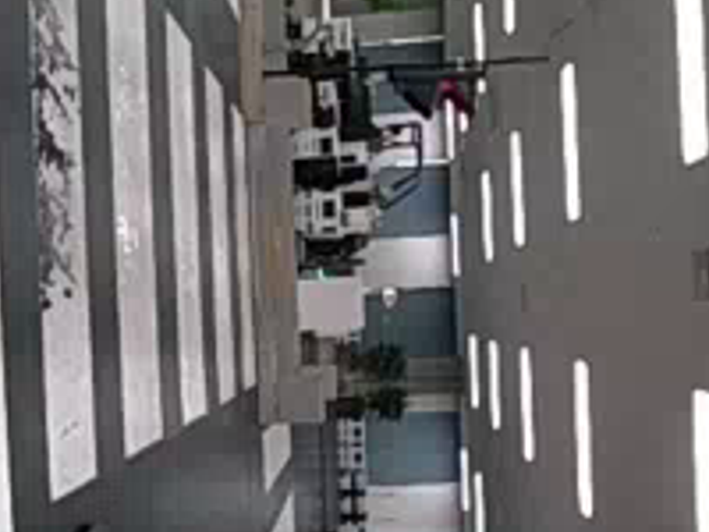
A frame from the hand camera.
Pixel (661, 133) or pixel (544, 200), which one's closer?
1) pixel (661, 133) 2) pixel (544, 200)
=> 1
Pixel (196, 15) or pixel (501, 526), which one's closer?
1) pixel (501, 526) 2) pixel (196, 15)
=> 2
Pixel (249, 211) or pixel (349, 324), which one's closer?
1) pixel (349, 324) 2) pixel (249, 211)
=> 2
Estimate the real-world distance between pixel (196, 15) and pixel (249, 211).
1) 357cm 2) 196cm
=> 2
